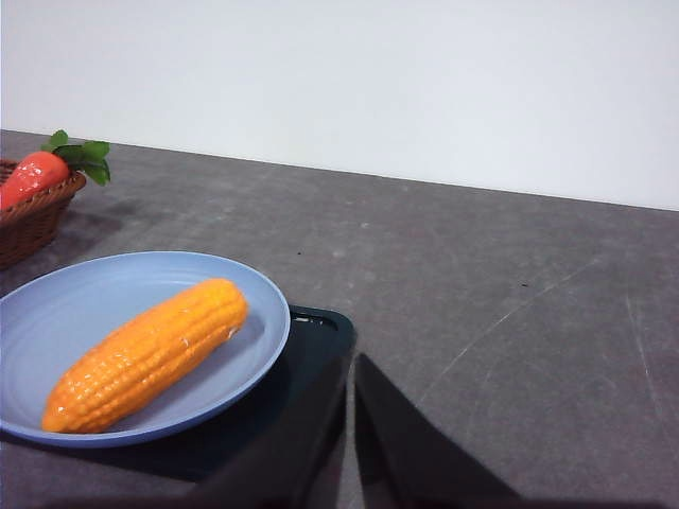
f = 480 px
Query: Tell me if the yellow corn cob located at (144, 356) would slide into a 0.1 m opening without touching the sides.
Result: Yes.
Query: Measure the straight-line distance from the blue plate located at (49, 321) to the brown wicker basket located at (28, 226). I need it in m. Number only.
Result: 0.126
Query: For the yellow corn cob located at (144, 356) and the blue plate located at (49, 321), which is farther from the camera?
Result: blue plate
